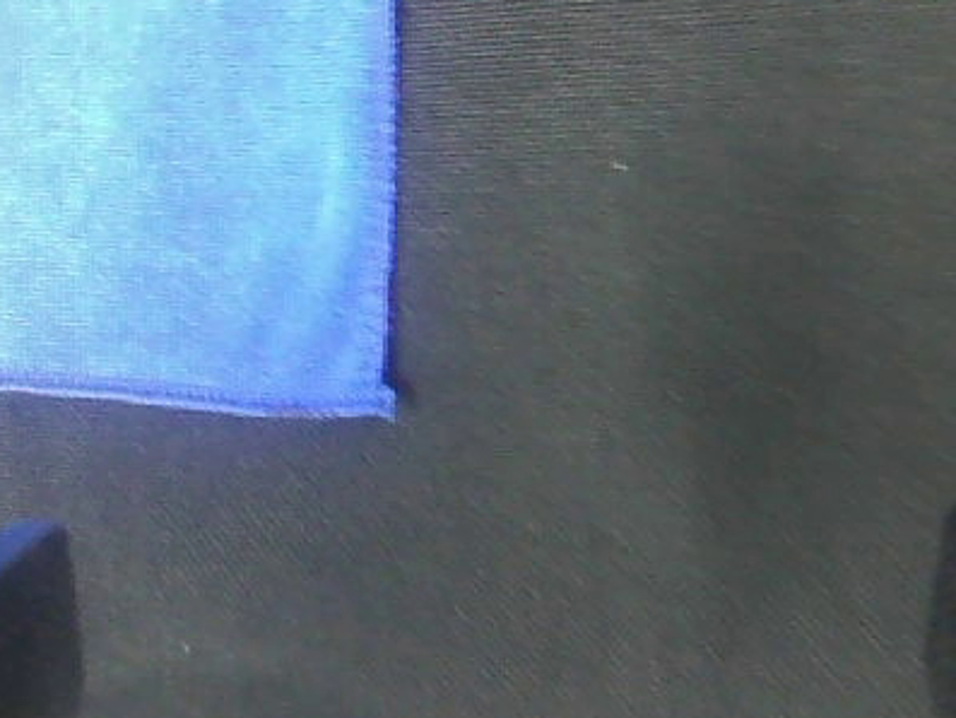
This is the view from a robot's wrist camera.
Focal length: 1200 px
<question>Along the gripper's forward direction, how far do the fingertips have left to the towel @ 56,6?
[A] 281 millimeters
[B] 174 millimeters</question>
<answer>[B] 174 millimeters</answer>
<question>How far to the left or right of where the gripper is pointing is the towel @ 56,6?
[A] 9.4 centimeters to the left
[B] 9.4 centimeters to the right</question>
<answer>[A] 9.4 centimeters to the left</answer>
